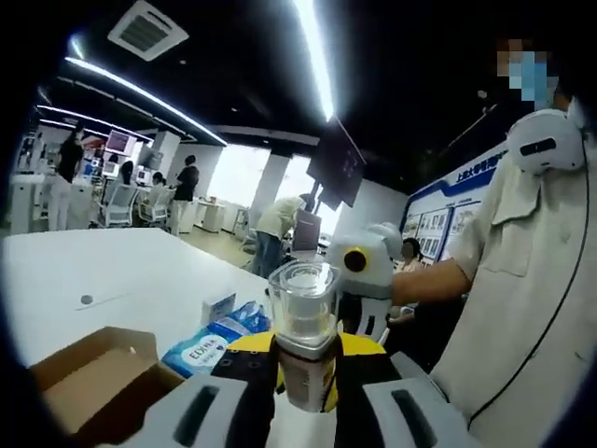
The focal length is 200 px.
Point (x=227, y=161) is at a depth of 4.61 meters.
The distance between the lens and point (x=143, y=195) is 2.12 meters.
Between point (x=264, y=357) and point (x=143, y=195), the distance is 3.30 meters.
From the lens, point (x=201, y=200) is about 4.15 meters away.
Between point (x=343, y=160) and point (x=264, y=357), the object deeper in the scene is point (x=343, y=160).
